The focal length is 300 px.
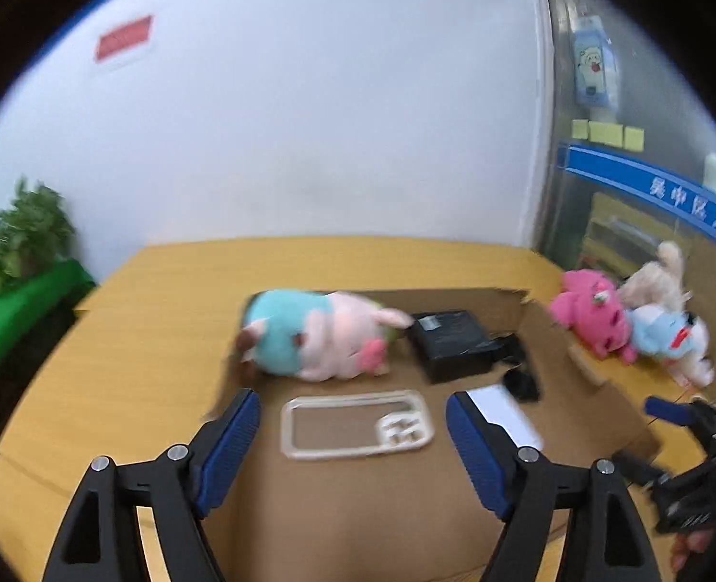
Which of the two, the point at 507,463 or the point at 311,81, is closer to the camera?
the point at 507,463

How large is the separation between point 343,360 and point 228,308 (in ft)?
0.872

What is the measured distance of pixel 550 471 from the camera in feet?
0.191

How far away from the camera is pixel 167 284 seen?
541mm

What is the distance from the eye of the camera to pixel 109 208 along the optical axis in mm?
675

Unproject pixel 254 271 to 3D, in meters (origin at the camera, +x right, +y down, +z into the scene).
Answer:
(-0.225, -0.044, 0.613)

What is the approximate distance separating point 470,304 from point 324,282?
0.288 m

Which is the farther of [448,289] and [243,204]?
[243,204]

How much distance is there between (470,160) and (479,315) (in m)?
0.603

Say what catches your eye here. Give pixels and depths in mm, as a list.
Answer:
- phone case [356,431]: 282 mm
- pig toy [322,335]: 303 mm

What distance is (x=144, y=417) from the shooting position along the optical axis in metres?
0.256

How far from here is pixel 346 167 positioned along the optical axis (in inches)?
30.68

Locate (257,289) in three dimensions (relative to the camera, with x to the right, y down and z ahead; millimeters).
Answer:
(-192, -5, 542)

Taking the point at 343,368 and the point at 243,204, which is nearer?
the point at 343,368

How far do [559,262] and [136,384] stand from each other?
122.7 centimetres

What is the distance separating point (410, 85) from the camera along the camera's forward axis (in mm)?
681

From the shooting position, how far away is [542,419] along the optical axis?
295mm

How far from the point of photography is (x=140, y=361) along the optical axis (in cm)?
33.4
